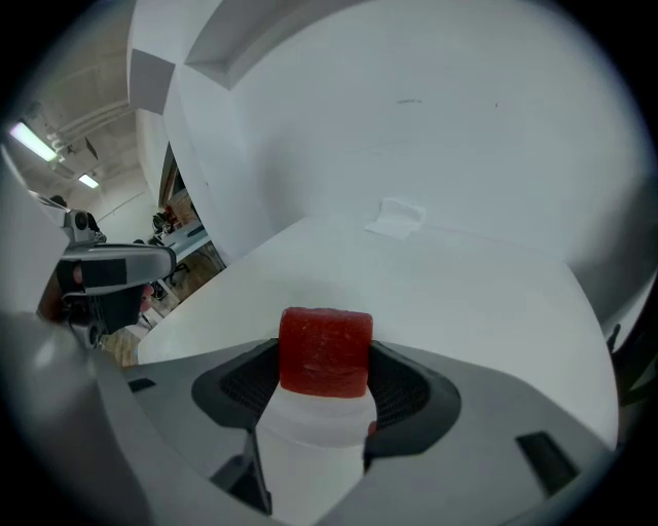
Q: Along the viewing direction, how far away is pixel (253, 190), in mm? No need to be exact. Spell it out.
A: five hundred sixty-five millimetres
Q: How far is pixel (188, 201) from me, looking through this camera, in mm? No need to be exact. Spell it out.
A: one thousand two hundred sixty-nine millimetres
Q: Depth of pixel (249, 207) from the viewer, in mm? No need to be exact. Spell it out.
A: five hundred seventy-five millimetres
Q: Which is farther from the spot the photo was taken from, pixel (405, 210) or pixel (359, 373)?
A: pixel (405, 210)
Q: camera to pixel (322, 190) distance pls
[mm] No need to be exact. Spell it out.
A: four hundred thirty-nine millimetres
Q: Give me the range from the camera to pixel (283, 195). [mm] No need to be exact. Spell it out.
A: five hundred thirty-two millimetres
